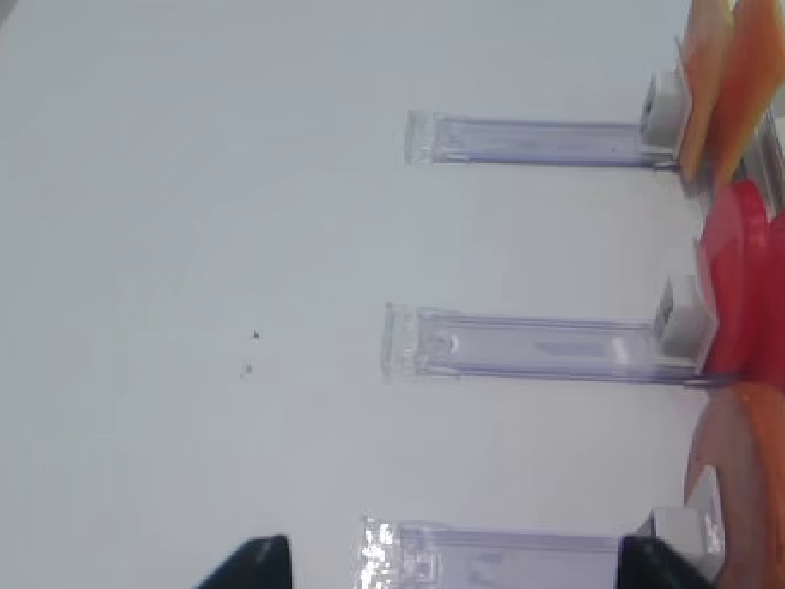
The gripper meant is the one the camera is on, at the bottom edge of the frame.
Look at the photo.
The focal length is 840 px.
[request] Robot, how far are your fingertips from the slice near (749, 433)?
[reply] 16.8 centimeters
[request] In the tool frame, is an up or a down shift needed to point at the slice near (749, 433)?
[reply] down
